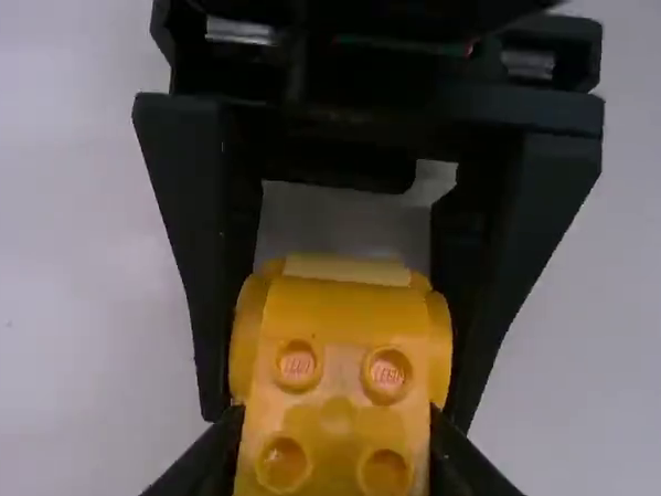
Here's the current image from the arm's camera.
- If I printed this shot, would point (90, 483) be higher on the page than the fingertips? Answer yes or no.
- No.
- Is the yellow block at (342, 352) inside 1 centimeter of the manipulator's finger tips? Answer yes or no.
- No.
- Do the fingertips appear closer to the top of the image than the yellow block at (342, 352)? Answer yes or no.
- No.
